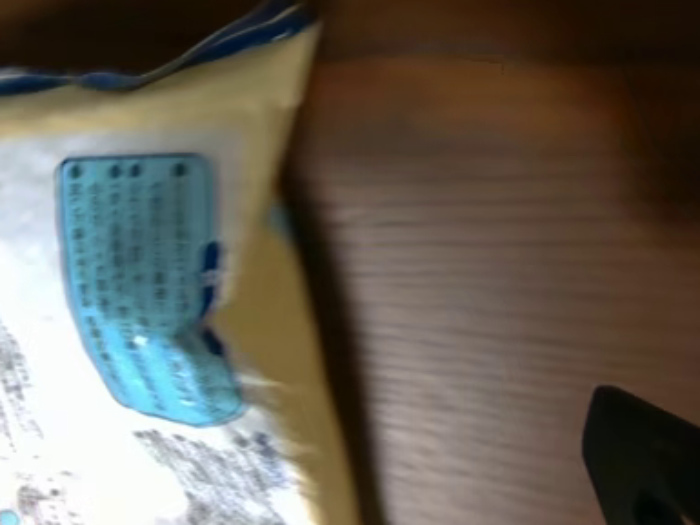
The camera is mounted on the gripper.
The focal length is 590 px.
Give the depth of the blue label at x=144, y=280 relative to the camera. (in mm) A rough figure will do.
114
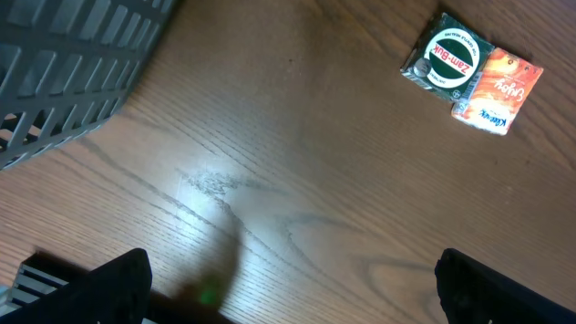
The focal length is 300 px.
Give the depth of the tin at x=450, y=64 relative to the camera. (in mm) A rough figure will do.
287
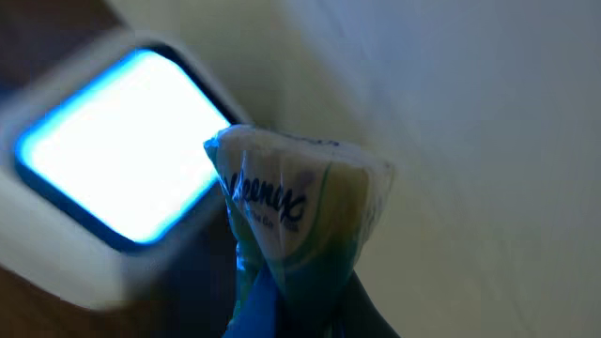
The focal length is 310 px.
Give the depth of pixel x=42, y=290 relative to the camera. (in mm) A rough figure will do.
157
